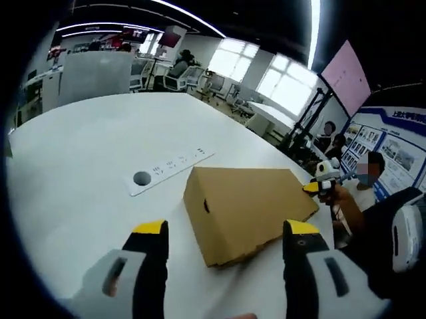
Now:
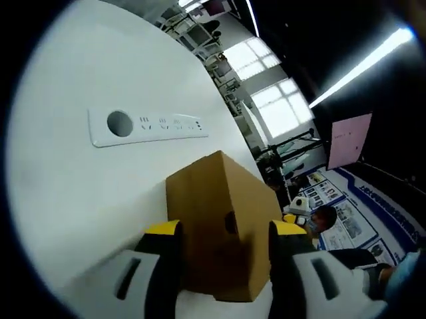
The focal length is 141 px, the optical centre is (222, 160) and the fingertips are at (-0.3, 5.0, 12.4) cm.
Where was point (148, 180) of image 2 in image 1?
[169, 204]
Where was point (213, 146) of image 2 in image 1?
[221, 159]
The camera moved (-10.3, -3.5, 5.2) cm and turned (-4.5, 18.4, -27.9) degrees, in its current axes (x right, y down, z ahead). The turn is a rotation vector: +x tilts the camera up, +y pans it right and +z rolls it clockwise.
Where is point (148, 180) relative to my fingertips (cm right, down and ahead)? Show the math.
In image 1: (169, 204)
Lens distortion: large, but it has little effect on this depth
With the camera's turn undone = (169, 204) rotated by (4.5, -18.4, 27.9) degrees = (95, 153)
Parallax in x = 95 − 148 = -53 px
Pixels from centre = 95 − 222 = -127 px
Depth = (focal length × move right − pixels from centre × move ahead) ÷ parallax = (141 × (-10.3) − (-127) × 5.2) ÷ (-53) = (-1452.3 − (-660.4)) ÷ (-53) = -791.9 ÷ (-53) = 14.9 cm
Right of the camera ≈ -8.9 cm
Down from the camera ≈ 2.3 cm
Offset = (right, down, depth) − fingertips = (-8.9, 2.3, 14.9) − (-0.3, 5.0, 12.4) = (-8.6, -2.7, 2.5) cm
Between the fingers? no
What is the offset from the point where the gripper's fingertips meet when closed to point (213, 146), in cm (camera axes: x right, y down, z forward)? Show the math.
In image 1: (221, 159)
Lens distortion: small
With the camera's turn undone = (221, 159) rotated by (4.5, -18.4, 27.9) degrees = (179, 136)
Parallax in x = 179 − 213 = -34 px
Pixels from centre = 179 − 222 = -43 px
Depth = (focal length × move right − pixels from centre × move ahead) ÷ parallax = (141 × (-10.3) − (-43) × 5.2) ÷ (-34) = (-1452.3 − (-223.6)) ÷ (-34) = -1228.7 ÷ (-34) = 36.1 cm
Right of the camera = (x − centre x) × depth ÷ focal length = (213 − 222) × 36.1 ÷ 141 = -2.3 cm
Down from the camera = (y − centre y) × depth ÷ focal length = (146 − 160) × 36.1 ÷ 141 = -3.6 cm
Offset = (right, down, depth) − fingertips = (-2.3, -3.6, 36.1) − (-0.3, 5.0, 12.4) = (-2.0, -8.6, 23.7) cm
Between the fingers? no
